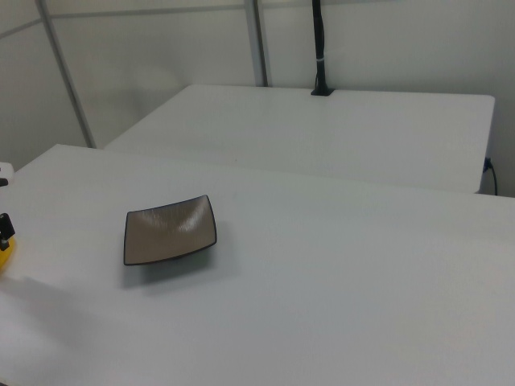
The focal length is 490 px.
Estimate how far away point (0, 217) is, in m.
1.09
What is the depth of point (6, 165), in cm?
109.5
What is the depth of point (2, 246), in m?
1.14
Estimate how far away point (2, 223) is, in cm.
109.5
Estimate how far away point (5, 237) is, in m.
1.11
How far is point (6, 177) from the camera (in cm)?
106.2
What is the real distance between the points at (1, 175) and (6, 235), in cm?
14.6
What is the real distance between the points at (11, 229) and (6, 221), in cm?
2.8
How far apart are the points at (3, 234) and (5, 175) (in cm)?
14.3
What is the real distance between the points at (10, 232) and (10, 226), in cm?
1.6
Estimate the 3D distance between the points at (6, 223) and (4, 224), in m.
0.004
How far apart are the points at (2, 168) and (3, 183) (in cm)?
3.7
